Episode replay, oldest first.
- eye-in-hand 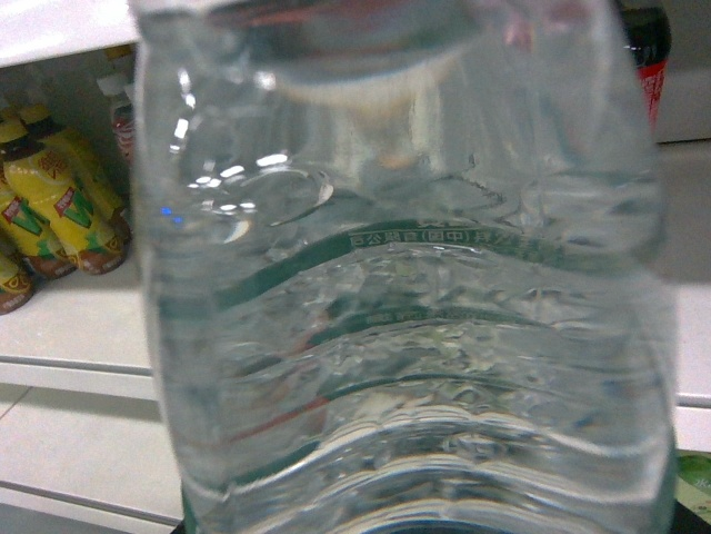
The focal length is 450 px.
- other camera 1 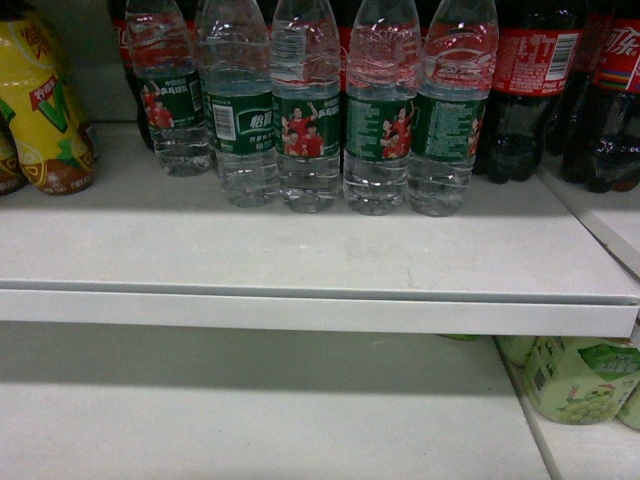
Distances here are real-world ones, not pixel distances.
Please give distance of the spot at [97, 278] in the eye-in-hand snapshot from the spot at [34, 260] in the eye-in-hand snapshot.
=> 86 mm
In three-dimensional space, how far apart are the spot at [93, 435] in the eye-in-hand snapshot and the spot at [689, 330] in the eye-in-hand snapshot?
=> 802 mm
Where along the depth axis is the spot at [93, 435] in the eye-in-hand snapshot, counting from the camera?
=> 706 mm
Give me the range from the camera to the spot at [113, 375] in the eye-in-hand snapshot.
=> 435 mm
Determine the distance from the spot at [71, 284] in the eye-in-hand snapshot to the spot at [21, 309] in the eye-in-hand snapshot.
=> 63 mm
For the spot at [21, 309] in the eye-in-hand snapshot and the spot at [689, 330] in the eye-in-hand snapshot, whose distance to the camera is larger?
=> the spot at [21, 309] in the eye-in-hand snapshot
